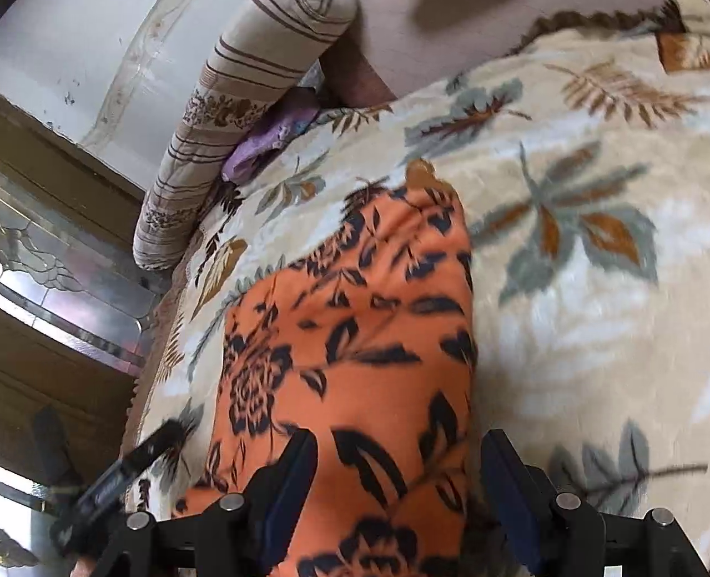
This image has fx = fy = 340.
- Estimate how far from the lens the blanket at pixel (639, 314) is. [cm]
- 14.0cm
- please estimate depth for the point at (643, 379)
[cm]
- 12.2cm
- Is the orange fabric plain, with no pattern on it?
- No, it has a dark pattern of flowers and leaves.
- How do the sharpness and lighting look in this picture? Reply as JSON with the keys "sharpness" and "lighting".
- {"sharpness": "somewhat soft", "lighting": "indoor, moderately bright"}
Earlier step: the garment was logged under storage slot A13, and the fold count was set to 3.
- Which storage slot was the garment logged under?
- Slot A13
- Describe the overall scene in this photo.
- An orange cloth with a dark floral pattern lies on a cream surface covered in leaf-print fabric, with two dark gripper fingers reaching in from the bottom edge. A rolled or cushion-like striped item and a bit of purple fabric sit near the top left. Along the left side there is a brown wooden structure with decorative glass panels.
